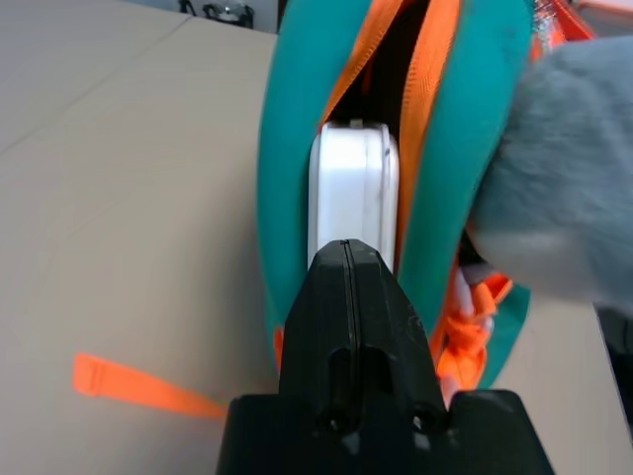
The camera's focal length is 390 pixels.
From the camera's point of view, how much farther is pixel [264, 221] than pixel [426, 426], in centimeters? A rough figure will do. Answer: 9
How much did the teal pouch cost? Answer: Can't tell from the photo.
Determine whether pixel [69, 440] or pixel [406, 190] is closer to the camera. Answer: pixel [406, 190]
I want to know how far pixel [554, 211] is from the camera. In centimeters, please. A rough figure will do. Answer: 11
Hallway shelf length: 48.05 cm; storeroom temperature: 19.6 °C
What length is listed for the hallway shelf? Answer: The hallway shelf is listed as 48.05 cm long.
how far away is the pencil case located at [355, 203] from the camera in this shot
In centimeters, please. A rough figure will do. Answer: 13
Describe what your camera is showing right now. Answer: A black gripper points at a white, rounded object inside an open teal pouch with orange zipper edges, on a pale surface, with a blurry grey thing on the right.
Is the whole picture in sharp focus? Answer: No, the image is somewhat soft, and the grey thing on the right is especially blurry.
